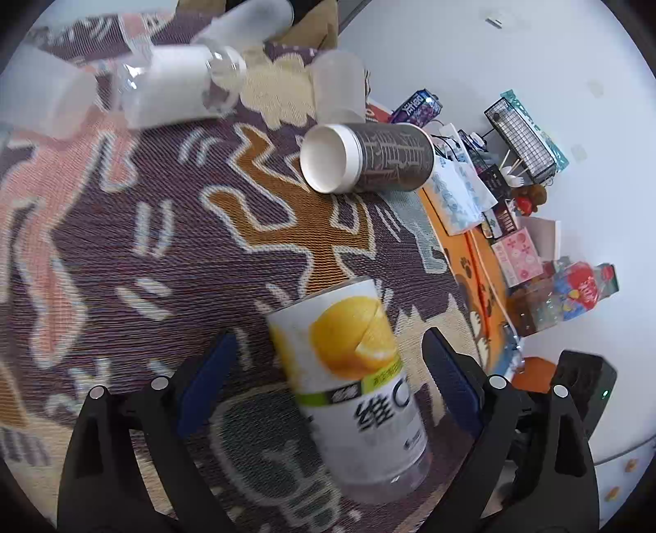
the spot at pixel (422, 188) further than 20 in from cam no
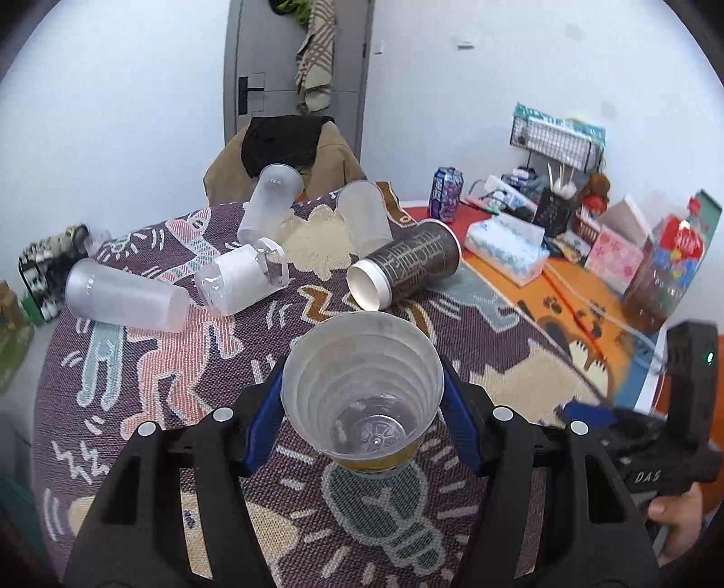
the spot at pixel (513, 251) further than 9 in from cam yes
